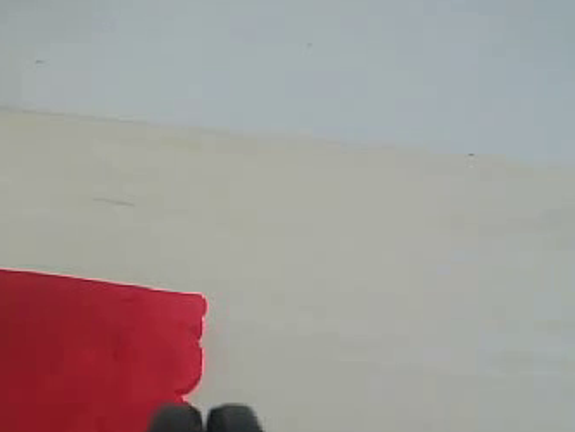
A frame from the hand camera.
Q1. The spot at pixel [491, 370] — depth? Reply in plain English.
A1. Roughly 475 mm.

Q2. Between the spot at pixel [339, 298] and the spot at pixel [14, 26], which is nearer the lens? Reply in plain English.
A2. The nearer one is the spot at pixel [339, 298].

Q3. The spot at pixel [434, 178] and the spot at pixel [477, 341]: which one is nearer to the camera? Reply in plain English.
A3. That's the spot at pixel [477, 341].

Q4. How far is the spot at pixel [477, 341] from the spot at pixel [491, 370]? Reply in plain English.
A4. The distance is about 26 mm.

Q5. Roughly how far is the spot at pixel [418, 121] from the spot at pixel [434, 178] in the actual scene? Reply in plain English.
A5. I get 55 mm.

